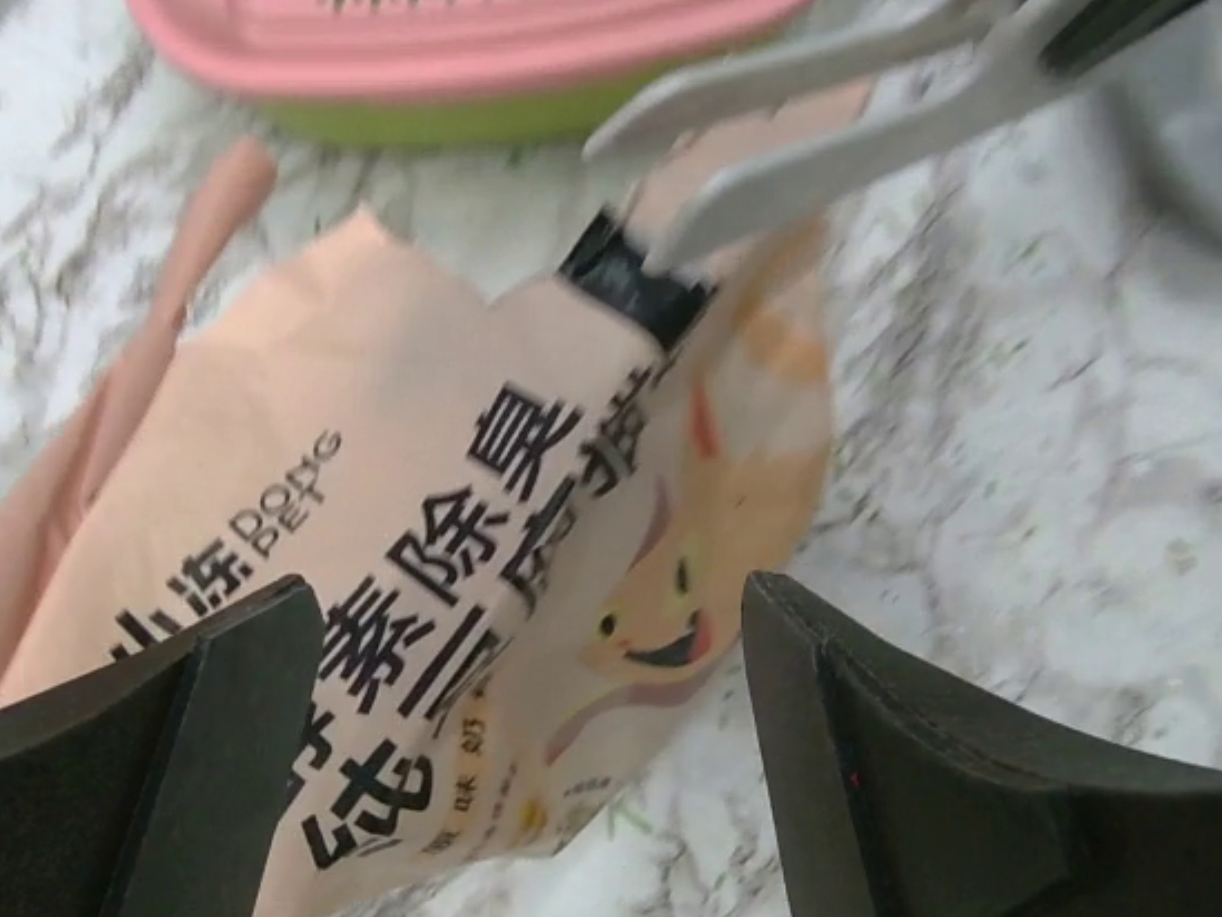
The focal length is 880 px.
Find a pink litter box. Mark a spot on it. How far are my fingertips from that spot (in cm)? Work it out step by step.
Where the fingertips would meet: pixel (529, 594), depth ≈ 14.9 cm
Pink litter box: pixel (363, 41), depth ≈ 29.9 cm
Ahead = object depth − fingertip depth = 29.9 − 14.9 = 15.0 cm
Right of the fingertips ≈ -6.4 cm
Down from the fingertips ≈ -17.2 cm
Straight-line distance = √(ahead² + right² + down²) = √(15.0² + (-6.4)² + (-17.2)²) = 23.7 cm
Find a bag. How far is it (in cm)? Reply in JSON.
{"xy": [526, 495], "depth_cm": 18.0}
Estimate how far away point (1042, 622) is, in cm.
33.1
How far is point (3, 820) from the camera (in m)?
0.066
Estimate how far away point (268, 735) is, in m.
0.121
